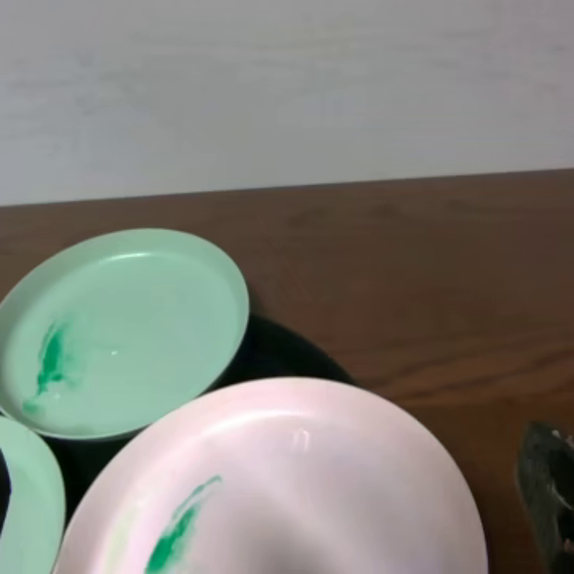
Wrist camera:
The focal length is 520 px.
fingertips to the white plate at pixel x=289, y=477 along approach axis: 5.0 inches
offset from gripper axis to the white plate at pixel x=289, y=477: right by 0.8 inches / down by 5.0 inches
